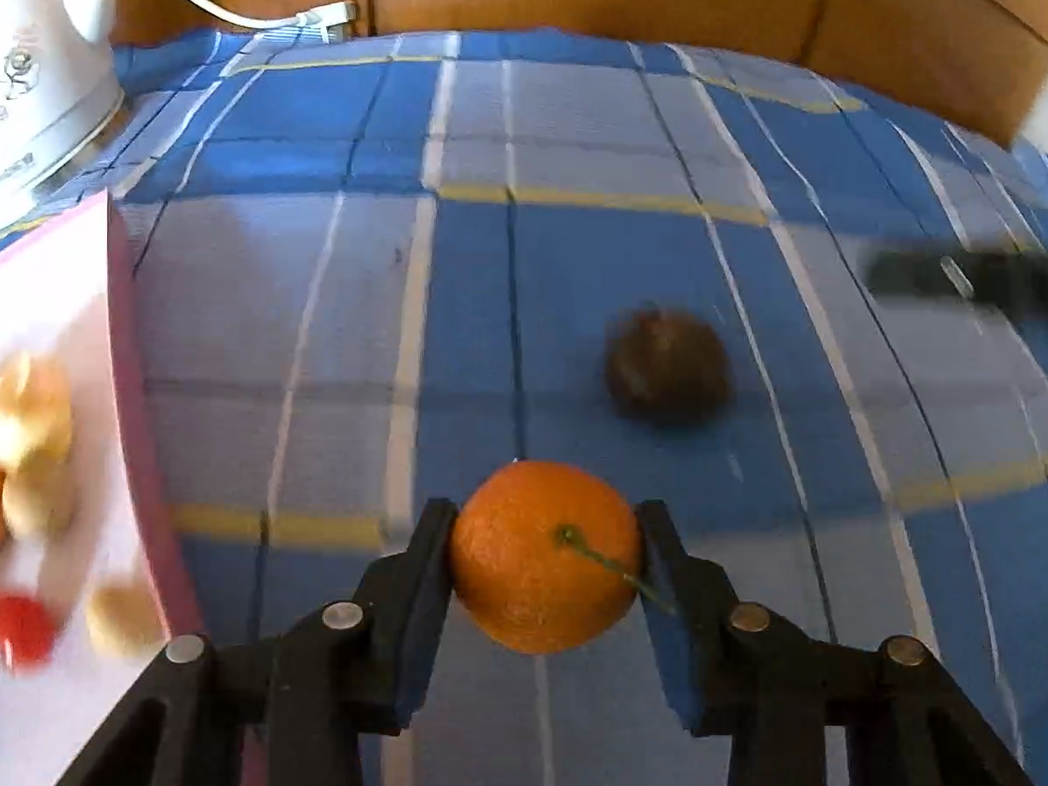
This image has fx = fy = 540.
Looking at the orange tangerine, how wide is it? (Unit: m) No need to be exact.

Roughly 0.04 m

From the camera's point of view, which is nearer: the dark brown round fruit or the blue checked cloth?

The dark brown round fruit

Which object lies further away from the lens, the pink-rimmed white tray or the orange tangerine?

The pink-rimmed white tray

